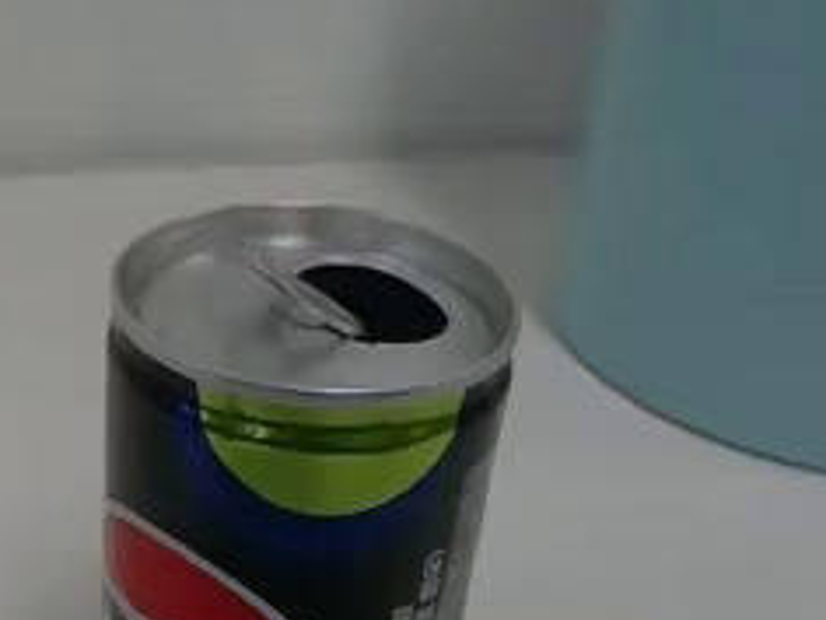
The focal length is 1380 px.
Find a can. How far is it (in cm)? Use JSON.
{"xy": [295, 460], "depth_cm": 16.0}
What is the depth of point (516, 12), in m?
0.47
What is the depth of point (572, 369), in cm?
37.9
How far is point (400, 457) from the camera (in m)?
0.16
